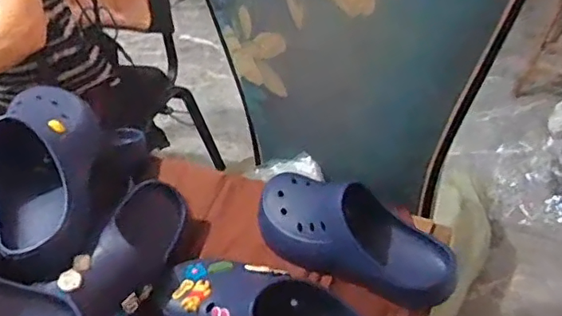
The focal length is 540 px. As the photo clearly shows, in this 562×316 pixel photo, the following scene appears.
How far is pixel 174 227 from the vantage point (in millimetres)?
726

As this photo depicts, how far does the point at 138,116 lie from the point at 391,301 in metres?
0.882

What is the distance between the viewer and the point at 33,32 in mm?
954

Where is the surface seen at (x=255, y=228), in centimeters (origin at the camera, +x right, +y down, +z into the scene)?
(-3.6, 10.0, 74.8)

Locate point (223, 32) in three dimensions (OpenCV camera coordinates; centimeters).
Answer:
(-8.3, -18.0, 79.4)

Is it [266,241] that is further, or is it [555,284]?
[555,284]

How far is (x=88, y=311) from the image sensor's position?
22.47 inches

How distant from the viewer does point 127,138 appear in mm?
913

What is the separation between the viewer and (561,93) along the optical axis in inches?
67.68

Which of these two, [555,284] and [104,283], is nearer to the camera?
[104,283]

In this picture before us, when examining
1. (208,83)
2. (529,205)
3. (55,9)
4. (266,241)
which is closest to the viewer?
(266,241)

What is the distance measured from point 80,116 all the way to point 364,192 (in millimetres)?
378

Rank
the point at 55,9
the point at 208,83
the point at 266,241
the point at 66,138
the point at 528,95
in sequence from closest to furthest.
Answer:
the point at 66,138
the point at 266,241
the point at 55,9
the point at 528,95
the point at 208,83

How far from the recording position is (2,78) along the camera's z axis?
118.3cm

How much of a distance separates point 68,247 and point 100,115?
0.725 meters

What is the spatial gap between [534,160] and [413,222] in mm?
938

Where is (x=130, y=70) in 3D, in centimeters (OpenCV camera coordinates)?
(-38.1, -21.8, 137.8)

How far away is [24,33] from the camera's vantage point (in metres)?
0.938

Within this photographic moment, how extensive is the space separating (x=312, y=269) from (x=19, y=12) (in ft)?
2.209

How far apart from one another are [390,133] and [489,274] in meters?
0.717

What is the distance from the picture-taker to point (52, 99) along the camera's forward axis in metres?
0.719

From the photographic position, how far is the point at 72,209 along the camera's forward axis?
600 millimetres

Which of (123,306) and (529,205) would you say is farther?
(529,205)
